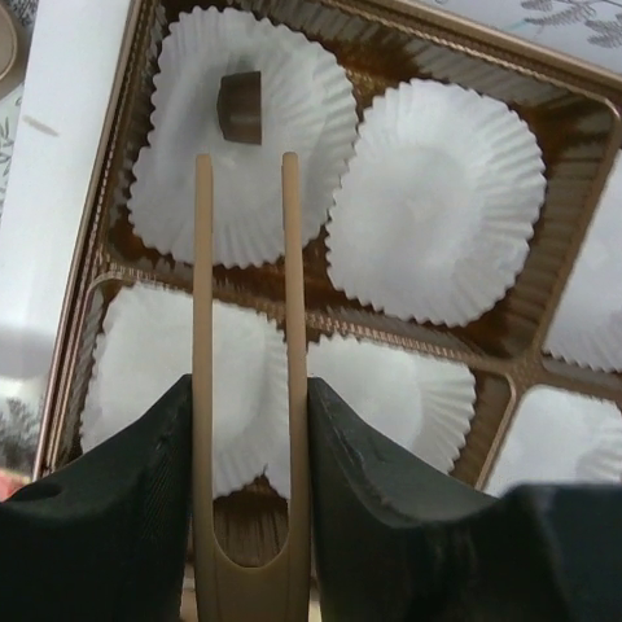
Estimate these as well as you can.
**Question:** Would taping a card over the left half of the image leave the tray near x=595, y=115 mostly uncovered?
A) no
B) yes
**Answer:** B

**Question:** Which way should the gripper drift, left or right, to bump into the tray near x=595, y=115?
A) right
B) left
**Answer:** A

